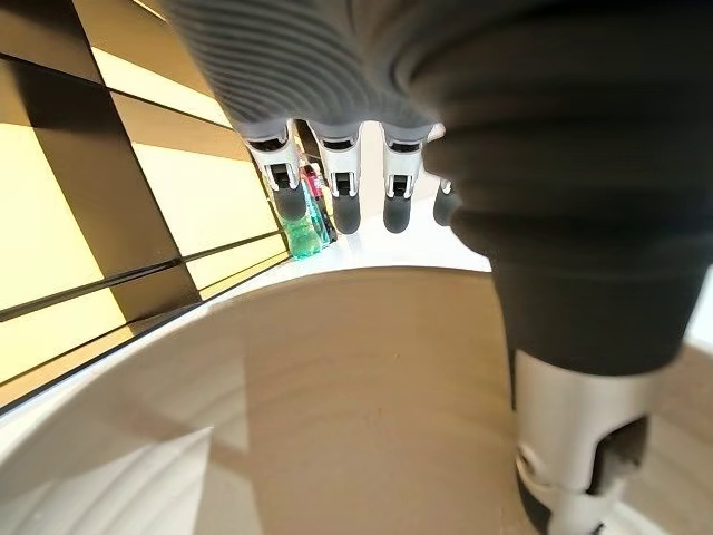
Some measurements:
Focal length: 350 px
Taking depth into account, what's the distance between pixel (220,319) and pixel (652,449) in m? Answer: Around 0.128 m.
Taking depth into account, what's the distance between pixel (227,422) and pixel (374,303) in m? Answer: Around 0.072 m.
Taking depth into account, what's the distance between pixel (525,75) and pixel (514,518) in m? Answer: Around 0.117 m.
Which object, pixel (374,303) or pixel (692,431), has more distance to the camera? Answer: Pixel (374,303).
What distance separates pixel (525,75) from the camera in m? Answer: Around 0.045 m.
